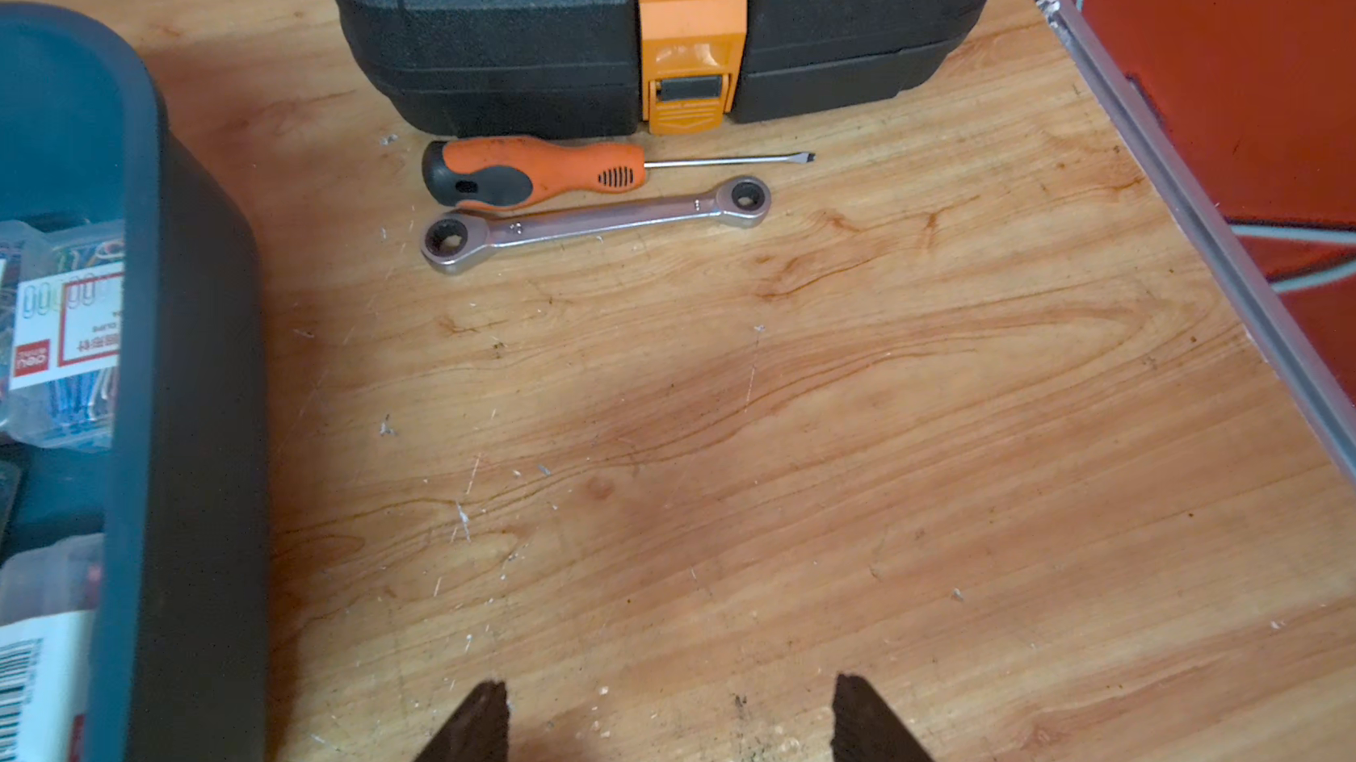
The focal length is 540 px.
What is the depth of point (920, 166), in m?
0.237
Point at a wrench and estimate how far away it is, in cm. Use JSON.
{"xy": [595, 226], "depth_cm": 21.8}
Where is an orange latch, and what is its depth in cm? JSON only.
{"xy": [670, 19], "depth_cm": 18.3}
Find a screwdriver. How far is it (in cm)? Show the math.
Pixel: (535, 170)
Opposite edges: (423, 176), (813, 158)
Span in the image = √((813 - 423)² + (176 - 158)²) = 390 px
Actual span ≈ 15.8 cm
Depth = focal length × actual span / span in the image = 540 × 15.8 / 390 = 21.9 cm
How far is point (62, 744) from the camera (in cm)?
11.7
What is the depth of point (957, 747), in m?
0.171
